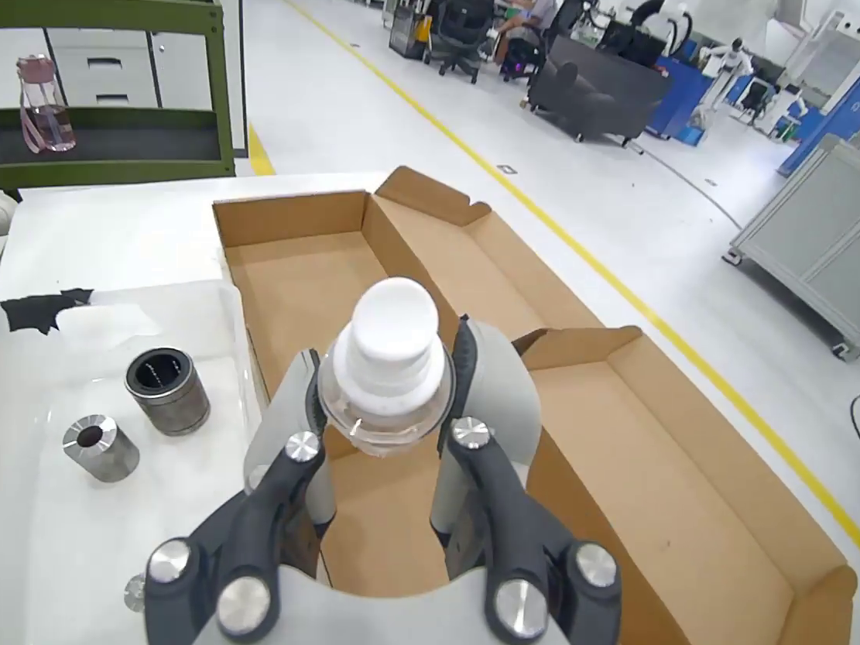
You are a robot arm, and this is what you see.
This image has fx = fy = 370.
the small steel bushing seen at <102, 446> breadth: 3.8 cm
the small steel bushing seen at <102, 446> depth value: 27.1 cm
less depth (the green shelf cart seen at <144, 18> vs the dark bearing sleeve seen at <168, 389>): The dark bearing sleeve
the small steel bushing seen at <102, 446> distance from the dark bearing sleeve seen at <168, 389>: 6.2 cm
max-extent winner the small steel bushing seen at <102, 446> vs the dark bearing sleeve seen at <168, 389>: The dark bearing sleeve
